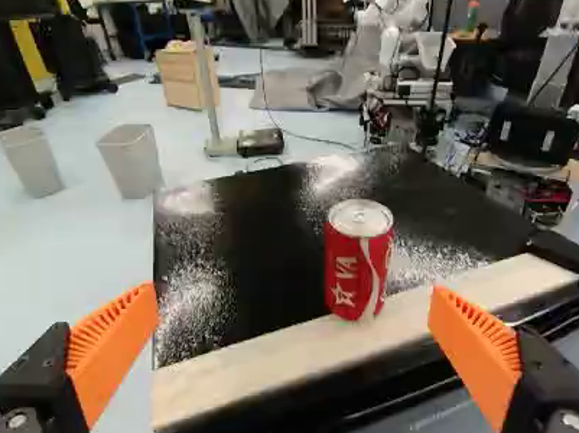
Operator: Measure the width of the can from the image. Answer in cm. Roughly is fine. Just the number.
Robot: 6
Operator: How far off is the can from whoever took this picture (cm)? Roughly is fine. Just the number.
Robot: 29
Operator: Actual length of the can, please. Answer in cm. Roughly is fine. Just the number.
Robot: 11
